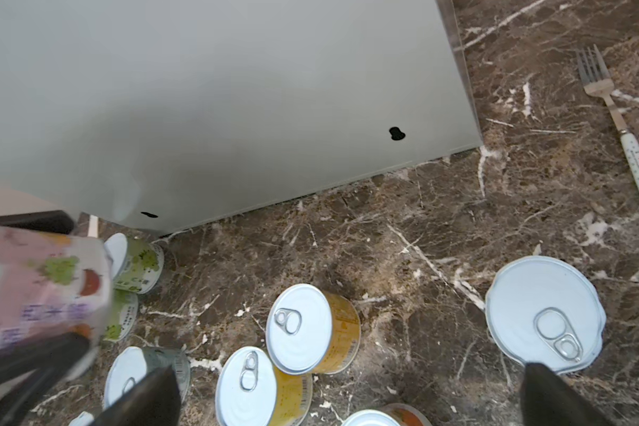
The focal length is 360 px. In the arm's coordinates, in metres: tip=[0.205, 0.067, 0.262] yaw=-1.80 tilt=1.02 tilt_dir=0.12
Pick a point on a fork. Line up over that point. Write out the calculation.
Fork: pixel (597, 80)
Where the gripper would land: (495, 374)
Gap right in the picture ≈ 0.138 m
Gap up in the picture ≈ 0.237 m
Picture right, in the arm's axes = (cos(yaw), sin(yaw)) = (cos(-1.80), sin(-1.80)) = (-0.227, -0.974)
Picture up, in the arm's axes = (-sin(yaw), cos(yaw)) = (0.974, -0.227)
Move = gap right × picture right + gap up × picture up = 0.138 × (-0.227, -0.974) + 0.237 × (0.974, -0.227) = (0.200, -0.188) m
Goal = tip + move = (0.205, 0.067) + (0.200, -0.188) = (0.405, -0.121) m
Distance to move = √(0.200² + (-0.188)²) = 0.274 m
Lined up before the move (within 0.02 m)? 0.274 ≥ 0.02, so no
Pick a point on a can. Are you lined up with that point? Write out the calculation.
Can: pixel (262, 399)
Where the gripper would land: (495, 374)
Gap right in the picture ≈ -0.198 m
Gap up in the picture ≈ -0.018 m
Picture right, in the arm's axes = (cos(yaw), sin(yaw)) = (cos(-1.80), sin(-1.80)) = (-0.227, -0.974)
Picture up, in the arm's axes = (-sin(yaw), cos(yaw)) = (0.974, -0.227)
Move = gap right × picture right + gap up × picture up = -0.198 × (-0.227, -0.974) + (-0.018) × (0.974, -0.227) = (0.027, 0.197) m
Goal = tip + move = (0.205, 0.067) + (0.027, 0.197) = (0.232, 0.264) m
Distance to move = √(0.027² + 0.197²) = 0.199 m
Lined up (within 0.02 m)? 0.199 ≥ 0.02, so no
